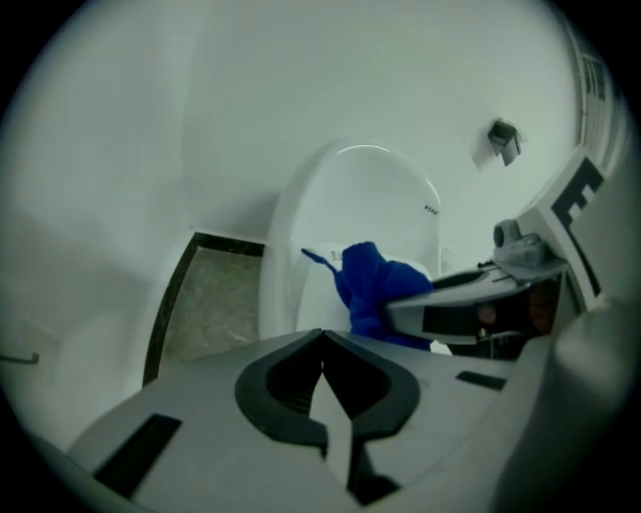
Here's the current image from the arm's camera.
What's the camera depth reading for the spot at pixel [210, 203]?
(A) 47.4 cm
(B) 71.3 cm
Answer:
A
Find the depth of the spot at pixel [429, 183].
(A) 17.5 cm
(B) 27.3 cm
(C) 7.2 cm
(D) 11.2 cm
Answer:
B
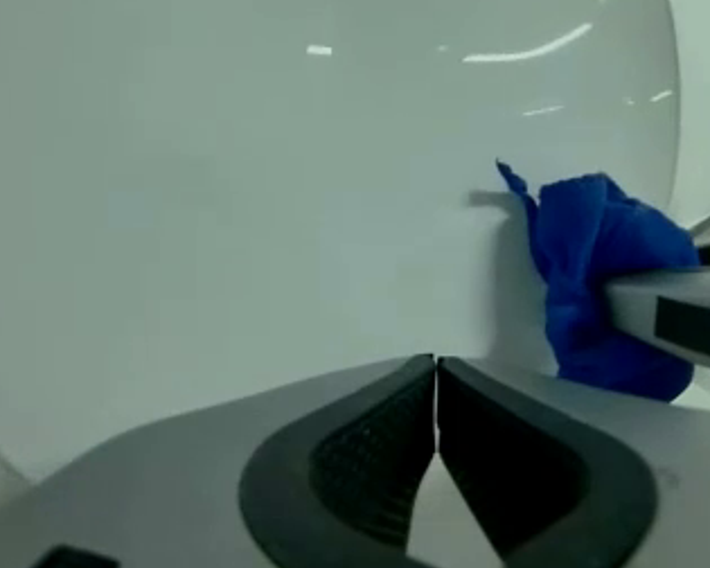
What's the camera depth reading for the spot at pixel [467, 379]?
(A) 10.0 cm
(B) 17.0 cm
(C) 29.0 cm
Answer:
A
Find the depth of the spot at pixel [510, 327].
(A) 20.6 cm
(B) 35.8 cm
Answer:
A
